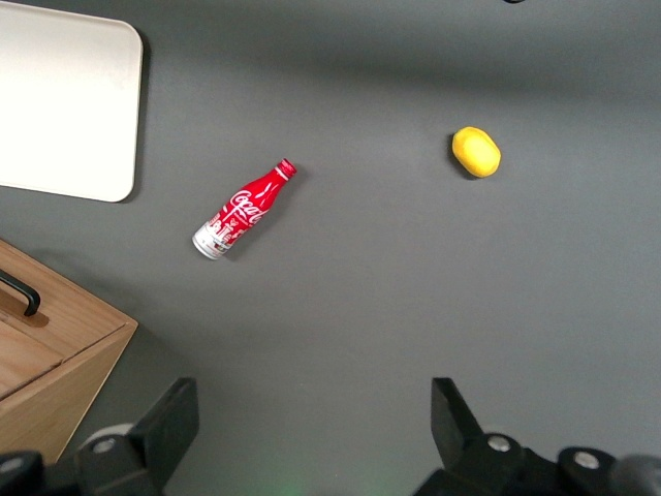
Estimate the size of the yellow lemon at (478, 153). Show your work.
True size ≈ 8.1 cm
Endpoints: (457, 132), (495, 170)
Size in pixels = √((495 - 457)² + (170 - 132)²) = 54 px
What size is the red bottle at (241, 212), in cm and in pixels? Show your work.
True size ≈ 19.3 cm
Endpoints: (201, 252), (291, 164)
Size in pixels = √((291 - 201)² + (252 - 164)²) = 126 px
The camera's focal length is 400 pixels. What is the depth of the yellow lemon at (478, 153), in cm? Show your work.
Depth = focal length × true size / size in pixels = 400 × 8.1 / 54 = 60.0 cm
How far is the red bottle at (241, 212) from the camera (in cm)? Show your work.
Depth = focal length × true size / size in pixels = 400 × 19.3 / 126 = 61.3 cm
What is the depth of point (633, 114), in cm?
61.2
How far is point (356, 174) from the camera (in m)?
0.625
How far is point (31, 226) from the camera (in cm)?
63.8
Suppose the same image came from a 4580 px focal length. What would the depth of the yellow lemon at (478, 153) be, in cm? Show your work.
Depth = focal length × true size / size in pixels = 4580 × 8.1 / 54 = 687.0 cm
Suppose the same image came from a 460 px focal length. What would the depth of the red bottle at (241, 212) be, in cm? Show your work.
Depth = focal length × true size / size in pixels = 460 × 19.3 / 126 = 70.5 cm
